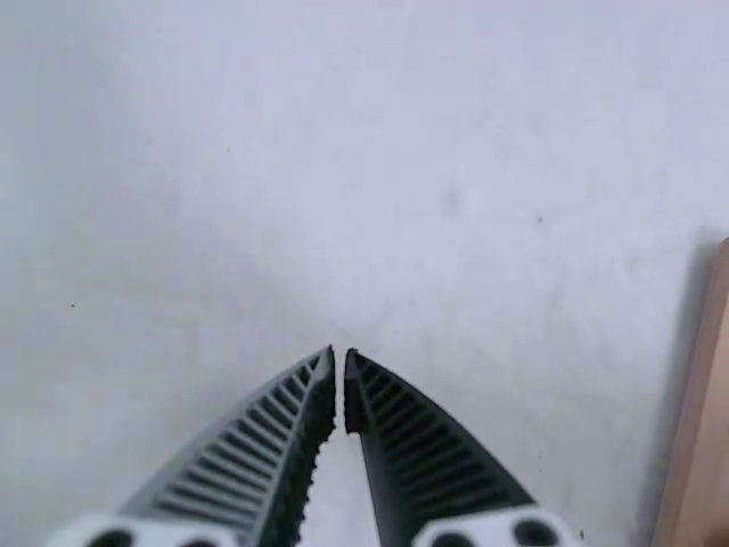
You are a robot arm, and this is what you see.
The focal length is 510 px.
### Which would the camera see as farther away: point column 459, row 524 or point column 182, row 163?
point column 182, row 163

